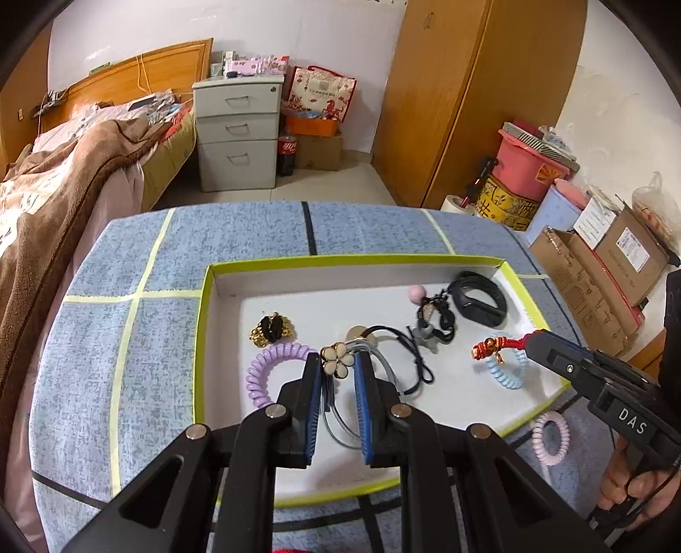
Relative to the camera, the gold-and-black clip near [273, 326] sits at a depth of 6.5 inches.
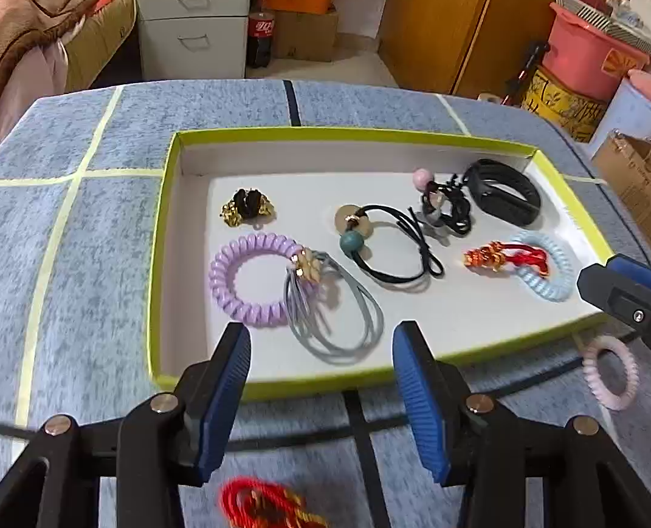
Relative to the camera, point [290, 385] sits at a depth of 5.3 inches.
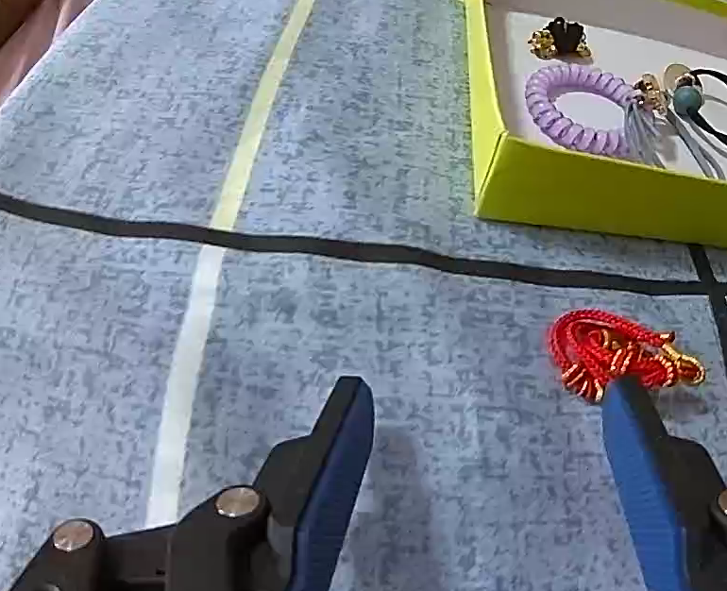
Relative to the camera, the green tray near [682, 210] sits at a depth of 6.4 inches.
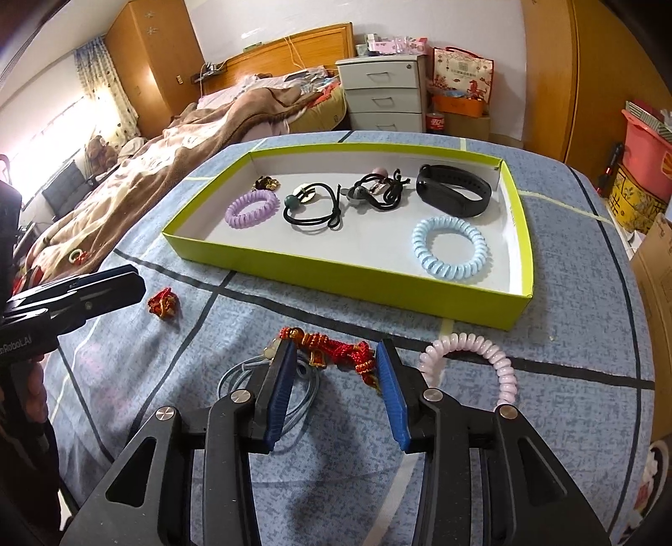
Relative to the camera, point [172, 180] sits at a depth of 21.7 inches.
